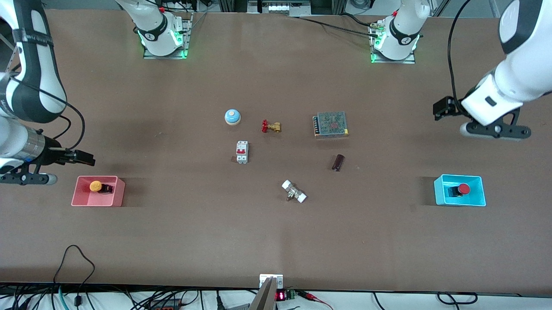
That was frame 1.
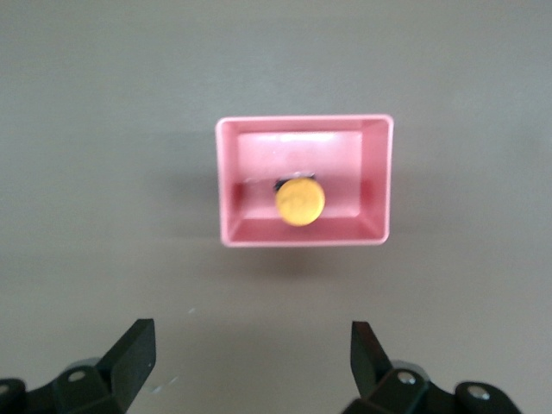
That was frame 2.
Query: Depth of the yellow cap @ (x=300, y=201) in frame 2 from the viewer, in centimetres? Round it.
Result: Estimated at 27 cm.
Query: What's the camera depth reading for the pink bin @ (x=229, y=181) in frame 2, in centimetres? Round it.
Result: It's 30 cm away.
